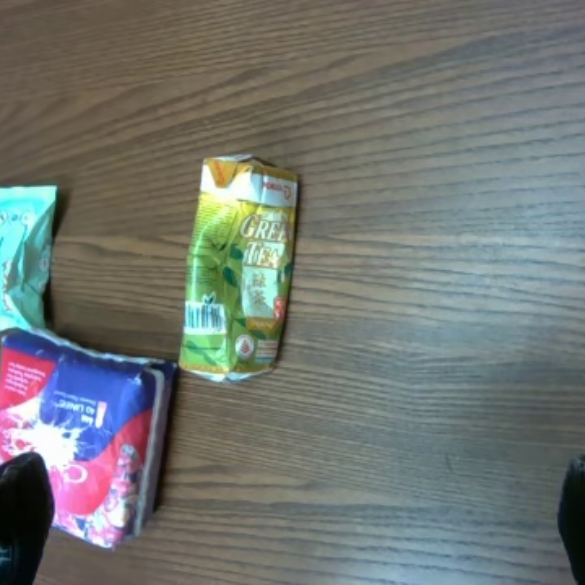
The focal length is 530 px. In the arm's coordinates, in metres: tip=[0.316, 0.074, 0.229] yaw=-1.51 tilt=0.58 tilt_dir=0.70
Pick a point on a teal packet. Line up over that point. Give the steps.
Teal packet: pixel (12, 249)
Going straight down, the gripper lands at: (448, 360)
Gap right in the image ≈ -0.335 m
Gap up in the image ≈ 0.074 m
Image right, in the arm's axes = (cos(yaw), sin(yaw)) = (cos(-1.51), sin(-1.51)) = (0.061, -0.998)
Image up, in the arm's axes = (-sin(yaw), cos(yaw)) = (0.998, 0.061)
Move = gap right · image right + gap up · image up = -0.335 · (0.061, -0.998) + 0.074 · (0.998, 0.061) = (0.053, 0.339) m
Goal = tip + move = (0.316, 0.074) + (0.053, 0.339) = (0.369, 0.413) m
Length of the move = √(0.053² + 0.339²) = 0.343 m
Lined up already (within 0.02 m)? 0.343 ≥ 0.02, so no
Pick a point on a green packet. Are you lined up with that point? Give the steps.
Green packet: pixel (239, 251)
Going straight down, the gripper lands at: (448, 360)
Gap right in the image ≈ -0.120 m
Gap up in the image ≈ 0.064 m
Image right, in the arm's axes = (cos(yaw), sin(yaw)) = (cos(-1.51), sin(-1.51)) = (0.061, -0.998)
Image up, in the arm's axes = (-sin(yaw), cos(yaw)) = (0.998, 0.061)
Move = gap right · image right + gap up · image up = -0.120 · (0.061, -0.998) + 0.064 · (0.998, 0.061) = (0.057, 0.124) m
Goal = tip + move = (0.316, 0.074) + (0.057, 0.124) = (0.373, 0.198) m
Length of the move = √(0.057² + 0.124²) = 0.136 m
Lined up (within 0.02 m)? 0.136 ≥ 0.02, so no
